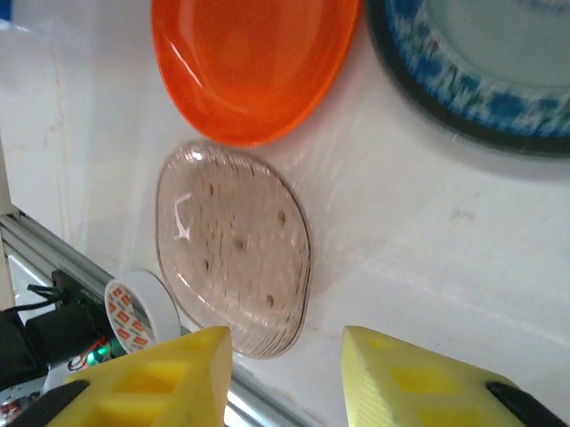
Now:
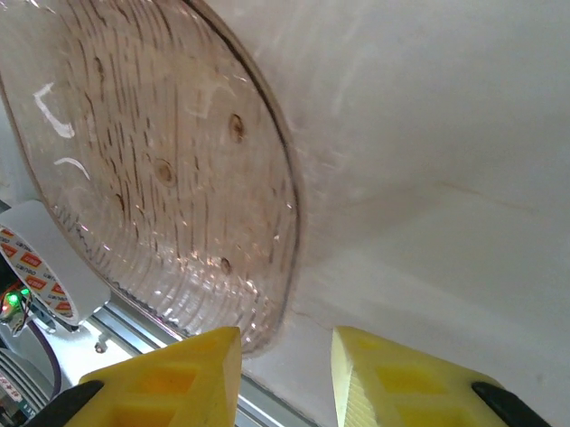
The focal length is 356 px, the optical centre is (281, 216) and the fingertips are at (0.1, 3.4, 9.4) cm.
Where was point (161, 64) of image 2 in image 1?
[246, 189]
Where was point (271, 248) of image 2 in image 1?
[297, 285]
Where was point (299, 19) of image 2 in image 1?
[311, 171]
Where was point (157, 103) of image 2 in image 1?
[241, 207]
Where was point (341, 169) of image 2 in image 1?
[331, 236]
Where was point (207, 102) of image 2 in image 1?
[267, 206]
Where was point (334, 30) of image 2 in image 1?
[326, 176]
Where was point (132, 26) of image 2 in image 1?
[234, 172]
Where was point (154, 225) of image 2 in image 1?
[226, 278]
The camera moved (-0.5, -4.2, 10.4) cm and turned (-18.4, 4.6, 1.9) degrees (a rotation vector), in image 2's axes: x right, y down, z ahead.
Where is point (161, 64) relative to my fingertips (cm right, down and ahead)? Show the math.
Same point in image 1: (246, 189)
Lens distortion: small
Without the rotation = (246, 189) rotated by (18.4, -4.6, -1.9) degrees = (210, 68)
Parallax in x = 210 - 161 = 49 px
Pixels from centre = 210 - 281 = -71 px
Depth = (focal length · move right - pixels from centre · move ahead) / parallax = (356 · (-0.5) - (-71) · 10.4) / 49 = (-178 - (-738.4)) / 49 = 560.4 / 49 = 11.4 cm
Right of the camera = (x - centre x) · depth / focal length = (161 - 281) · 11.4 / 356 = -3.8 cm
Down from the camera = (y - centre y) · depth / focal length = (64 - 216) · 11.4 / 356 = -4.9 cm
Offset = (right, down, depth) - fingertips = (-3.8, -4.9, 11.4) - (0.1, 3.4, 9.4) = (-3.9, -8.3, 2.0) cm
Would closing now pinch that exact spot? no
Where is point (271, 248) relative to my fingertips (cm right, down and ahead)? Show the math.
Same point in image 1: (297, 285)
Lens distortion: small
Without the rotation = (297, 285) rotated by (18.4, -4.6, -1.9) degrees = (268, 169)
Parallax in y = 169 - 248 = -79 px
Pixels from centre = 169 - 216 = -47 px
Depth = (focal length · move down - pixels from centre · move ahead) / parallax = (356 · (-4.2) - (-47) · 10.4) / (-79) = (-1495.2 - (-488.8)) / (-79) = -1006.4 / (-79) = 12.7 cm
Right of the camera = (x - centre x) · depth / focal length = (271 - 281) · 12.7 / 356 = -0.4 cm
Down from the camera = (y - centre y) · depth / focal length = (248 - 216) · 12.7 / 356 = 1.1 cm
Offset = (right, down, depth) - fingertips = (-0.4, 1.1, 12.7) - (0.1, 3.4, 9.4) = (-0.5, -2.3, 3.3) cm
Would closing now pinch that exact spot? no
